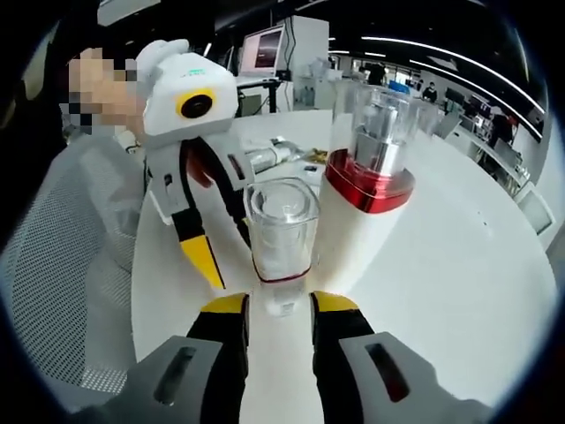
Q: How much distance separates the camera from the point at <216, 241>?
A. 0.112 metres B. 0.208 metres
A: B
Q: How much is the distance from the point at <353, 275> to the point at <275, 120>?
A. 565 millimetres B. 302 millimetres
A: A
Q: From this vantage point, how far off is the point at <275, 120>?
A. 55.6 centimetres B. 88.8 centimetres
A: A
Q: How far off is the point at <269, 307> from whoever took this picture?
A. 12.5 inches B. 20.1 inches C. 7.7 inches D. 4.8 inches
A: D
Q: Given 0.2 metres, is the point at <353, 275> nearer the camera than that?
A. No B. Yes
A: B
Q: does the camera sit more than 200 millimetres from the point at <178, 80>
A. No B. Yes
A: A
